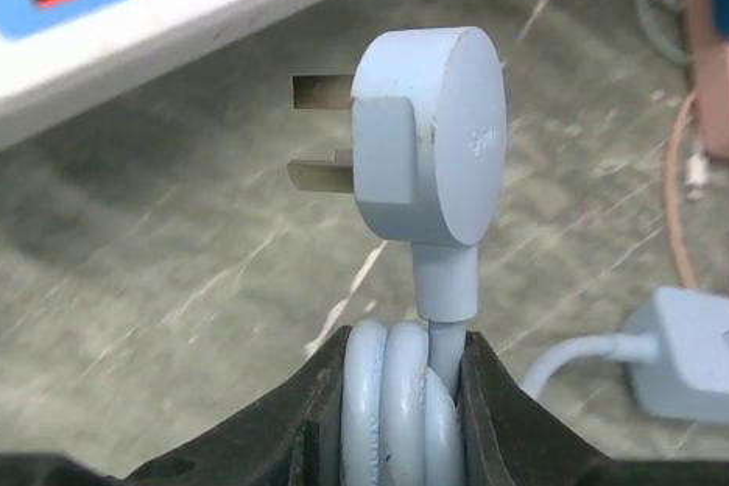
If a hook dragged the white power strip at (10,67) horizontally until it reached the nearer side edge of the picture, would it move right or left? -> Left.
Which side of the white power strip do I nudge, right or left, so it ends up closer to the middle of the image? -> Left.
